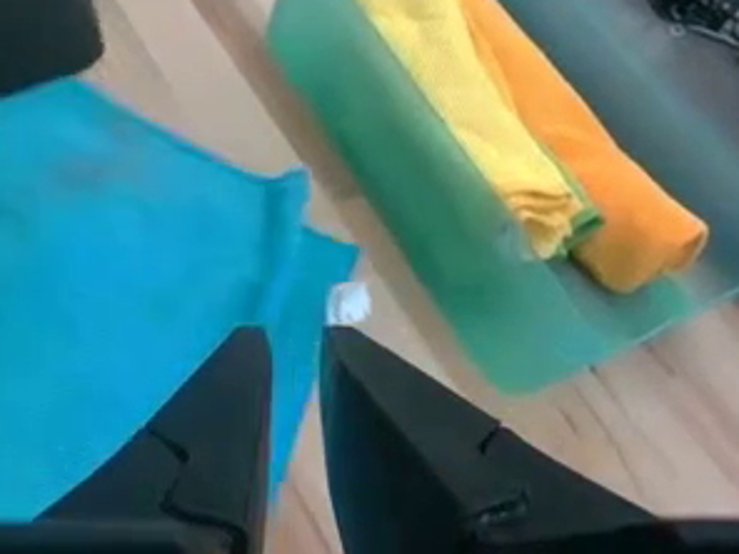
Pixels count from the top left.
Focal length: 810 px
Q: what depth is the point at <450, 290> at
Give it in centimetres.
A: 38.7 cm
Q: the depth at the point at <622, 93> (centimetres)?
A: 49.4 cm
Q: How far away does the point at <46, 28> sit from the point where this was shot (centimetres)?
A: 21.1 cm
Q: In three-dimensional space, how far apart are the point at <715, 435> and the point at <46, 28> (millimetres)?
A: 371 mm
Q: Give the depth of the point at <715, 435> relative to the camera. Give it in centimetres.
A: 43.8 cm
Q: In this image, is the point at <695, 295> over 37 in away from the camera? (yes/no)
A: no
